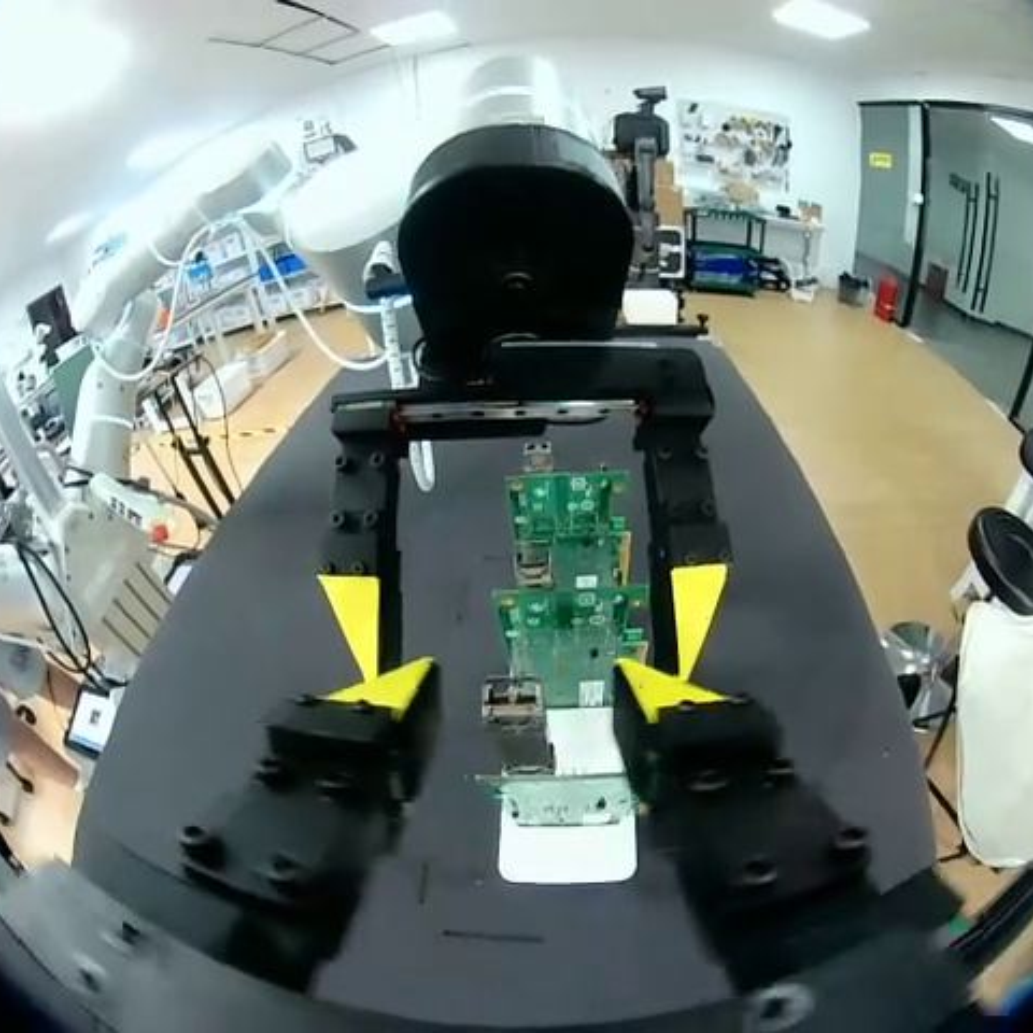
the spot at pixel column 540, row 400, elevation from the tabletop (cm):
22
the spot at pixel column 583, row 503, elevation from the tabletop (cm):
13
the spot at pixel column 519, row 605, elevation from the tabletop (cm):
14
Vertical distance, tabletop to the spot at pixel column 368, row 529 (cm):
20
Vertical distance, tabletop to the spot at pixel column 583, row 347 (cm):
23
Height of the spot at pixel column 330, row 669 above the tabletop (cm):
0
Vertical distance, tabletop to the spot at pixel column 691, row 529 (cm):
19
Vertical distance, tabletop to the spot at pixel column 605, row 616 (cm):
13
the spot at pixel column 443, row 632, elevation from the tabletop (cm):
0
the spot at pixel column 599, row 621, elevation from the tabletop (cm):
12
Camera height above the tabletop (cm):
29
